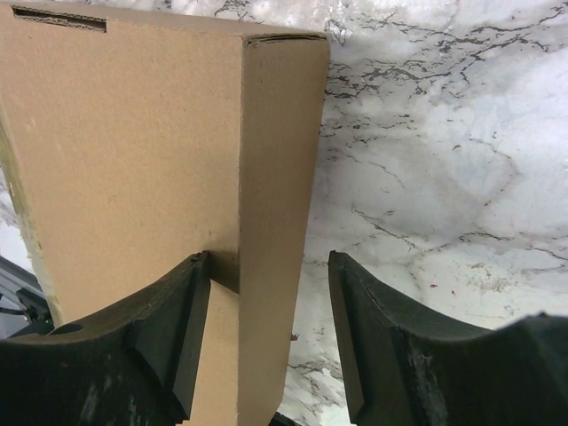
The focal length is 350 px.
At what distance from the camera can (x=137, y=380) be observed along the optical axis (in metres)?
0.084

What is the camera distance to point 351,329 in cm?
11.1

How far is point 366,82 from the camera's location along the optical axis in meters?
0.146

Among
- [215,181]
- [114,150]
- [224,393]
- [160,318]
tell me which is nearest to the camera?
[160,318]

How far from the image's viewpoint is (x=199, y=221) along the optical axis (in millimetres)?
142

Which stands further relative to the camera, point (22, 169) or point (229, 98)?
point (22, 169)

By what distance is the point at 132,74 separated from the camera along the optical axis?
0.420ft

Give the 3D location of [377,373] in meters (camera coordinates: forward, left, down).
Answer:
(0.086, -0.023, 0.039)

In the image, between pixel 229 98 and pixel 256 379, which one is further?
pixel 256 379

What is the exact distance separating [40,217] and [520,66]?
0.256 metres

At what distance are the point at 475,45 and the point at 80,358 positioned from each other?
0.148 meters

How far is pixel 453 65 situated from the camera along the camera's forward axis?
0.418ft

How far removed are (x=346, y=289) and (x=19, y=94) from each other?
18.3cm

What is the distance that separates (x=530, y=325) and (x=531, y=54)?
0.116 m

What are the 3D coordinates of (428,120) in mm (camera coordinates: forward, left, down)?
(139, -57, -38)

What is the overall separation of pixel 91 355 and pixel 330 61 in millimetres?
138

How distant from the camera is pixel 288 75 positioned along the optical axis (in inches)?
5.03

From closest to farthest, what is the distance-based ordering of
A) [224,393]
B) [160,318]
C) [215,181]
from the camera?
1. [160,318]
2. [215,181]
3. [224,393]

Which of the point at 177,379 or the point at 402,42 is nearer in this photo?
the point at 177,379

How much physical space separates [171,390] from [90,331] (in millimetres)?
38

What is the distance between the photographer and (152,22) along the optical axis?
0.408 ft

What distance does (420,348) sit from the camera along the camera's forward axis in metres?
0.063

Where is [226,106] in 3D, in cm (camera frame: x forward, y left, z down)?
(11.3, 2.0, -3.5)
